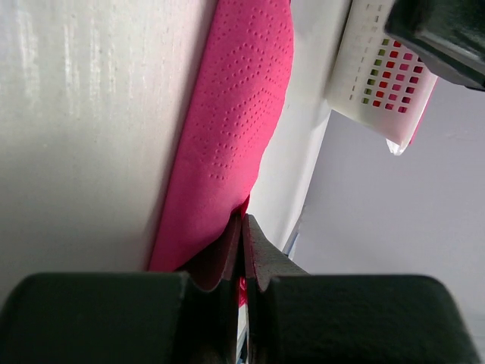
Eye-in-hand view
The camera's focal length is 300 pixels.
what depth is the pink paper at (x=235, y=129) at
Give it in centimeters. 9.2 cm
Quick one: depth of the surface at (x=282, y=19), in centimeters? 8.6 cm
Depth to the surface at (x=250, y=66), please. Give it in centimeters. 8.7 cm
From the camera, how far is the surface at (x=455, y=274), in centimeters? 63.4 cm
